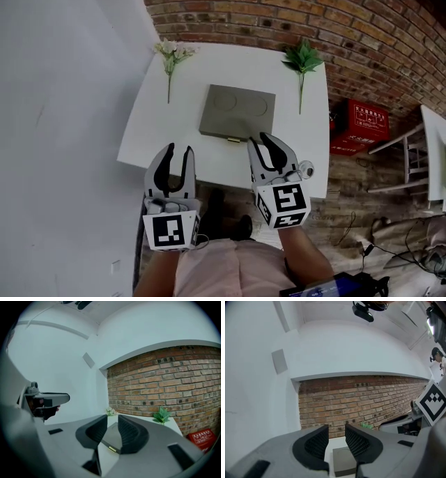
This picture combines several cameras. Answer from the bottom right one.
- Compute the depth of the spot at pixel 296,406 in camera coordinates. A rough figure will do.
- 59 centimeters.
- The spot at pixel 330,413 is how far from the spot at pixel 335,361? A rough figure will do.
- 56 centimeters.
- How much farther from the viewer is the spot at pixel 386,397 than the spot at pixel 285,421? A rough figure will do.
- 36 centimeters.
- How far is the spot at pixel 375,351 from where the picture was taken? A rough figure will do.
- 80 centimeters.
